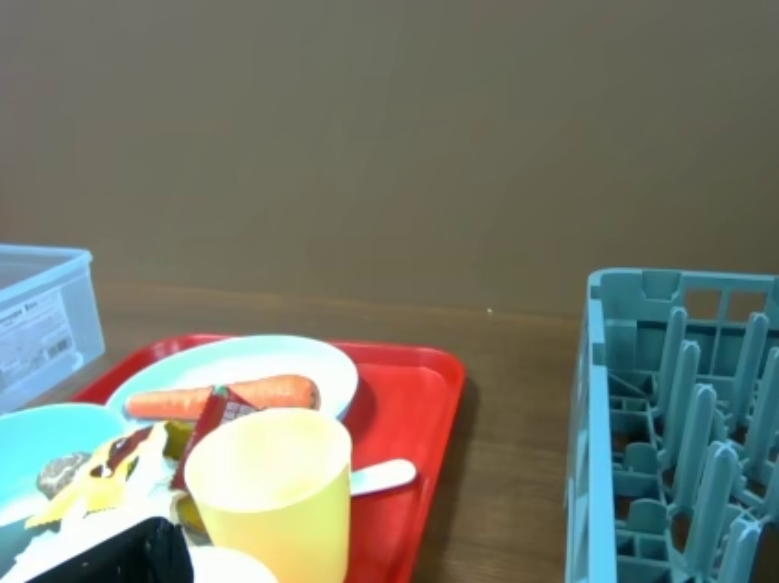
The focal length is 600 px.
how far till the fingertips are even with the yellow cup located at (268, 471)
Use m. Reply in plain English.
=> Depth-wise, along the approach, the yellow cup located at (268, 471) lies in front of the fingers by 0.183m.
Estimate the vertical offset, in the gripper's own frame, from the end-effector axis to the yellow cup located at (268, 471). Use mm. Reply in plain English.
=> The up/down move of the end effector in its own frame that lines it up with the yellow cup located at (268, 471) is 127mm down.
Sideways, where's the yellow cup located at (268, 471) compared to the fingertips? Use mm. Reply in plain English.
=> Laterally, the yellow cup located at (268, 471) lies away from the gripper tips by 104mm left.
